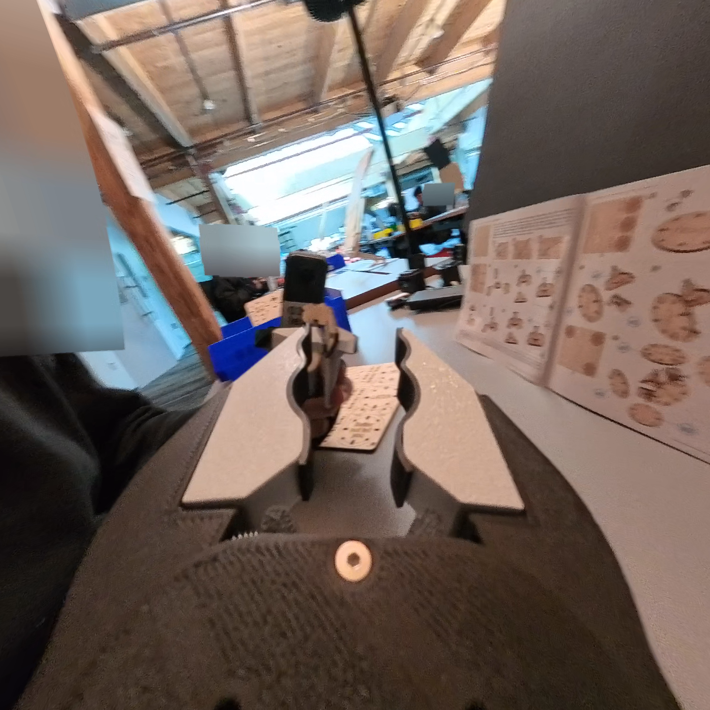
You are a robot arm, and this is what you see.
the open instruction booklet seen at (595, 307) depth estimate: 0.24 m.
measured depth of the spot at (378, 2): 3.89 m.
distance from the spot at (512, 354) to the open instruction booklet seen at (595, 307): 0.10 m.
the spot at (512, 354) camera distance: 0.33 m.
